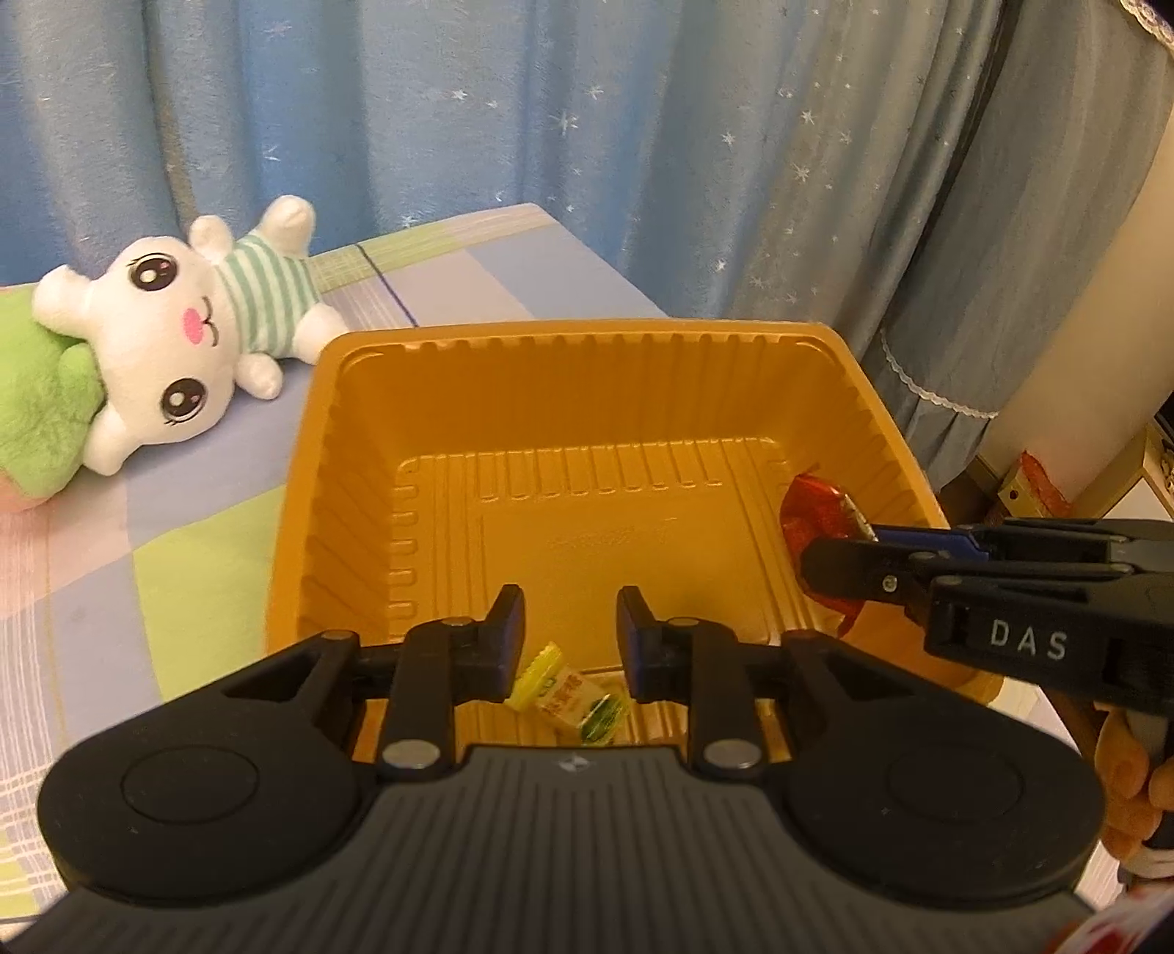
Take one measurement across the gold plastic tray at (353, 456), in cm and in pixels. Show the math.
True span ≈ 16.2 cm
Opposite edges: (598, 321), (606, 670)
Span in the image = √((606 - 598)² + (670 - 321)²) = 349 px
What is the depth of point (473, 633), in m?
0.103
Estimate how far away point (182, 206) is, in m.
0.347
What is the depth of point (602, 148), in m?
0.616
